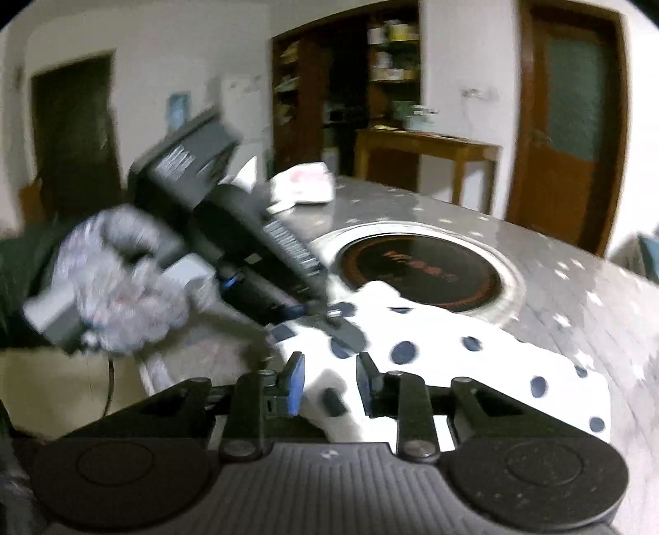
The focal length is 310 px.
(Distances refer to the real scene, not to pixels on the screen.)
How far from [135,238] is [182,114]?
356.4 cm

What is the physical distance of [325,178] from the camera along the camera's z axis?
0.60 meters

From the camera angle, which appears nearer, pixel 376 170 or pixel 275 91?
pixel 376 170

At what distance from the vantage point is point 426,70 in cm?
193.5

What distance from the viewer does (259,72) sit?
9.990 ft

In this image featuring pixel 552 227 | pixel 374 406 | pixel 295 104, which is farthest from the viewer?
pixel 295 104

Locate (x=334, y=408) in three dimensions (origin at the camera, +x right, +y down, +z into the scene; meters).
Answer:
(0.003, 0.071, 0.165)

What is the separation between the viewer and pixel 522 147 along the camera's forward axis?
66.54 inches

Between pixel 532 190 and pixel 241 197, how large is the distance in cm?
251.1

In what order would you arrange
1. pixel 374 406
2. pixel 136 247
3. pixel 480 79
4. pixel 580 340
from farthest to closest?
pixel 480 79
pixel 580 340
pixel 136 247
pixel 374 406

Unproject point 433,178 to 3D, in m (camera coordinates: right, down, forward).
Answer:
(0.875, -0.902, 2.349)

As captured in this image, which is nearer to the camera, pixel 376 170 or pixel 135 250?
pixel 135 250

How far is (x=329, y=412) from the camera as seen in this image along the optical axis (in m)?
0.16

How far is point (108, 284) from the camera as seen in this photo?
0.14 metres

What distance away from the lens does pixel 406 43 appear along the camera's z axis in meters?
1.95

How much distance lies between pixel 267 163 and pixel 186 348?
11.782 ft

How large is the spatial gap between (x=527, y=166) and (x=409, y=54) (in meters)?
1.43

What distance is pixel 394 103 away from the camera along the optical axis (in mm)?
2374

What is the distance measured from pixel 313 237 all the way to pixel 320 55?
3548mm

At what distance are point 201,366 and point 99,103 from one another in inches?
142.44

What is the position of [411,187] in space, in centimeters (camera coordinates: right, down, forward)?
(73.5, -87.6, 254.4)

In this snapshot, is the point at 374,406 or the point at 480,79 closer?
the point at 374,406

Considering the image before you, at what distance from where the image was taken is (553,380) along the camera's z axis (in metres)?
0.19
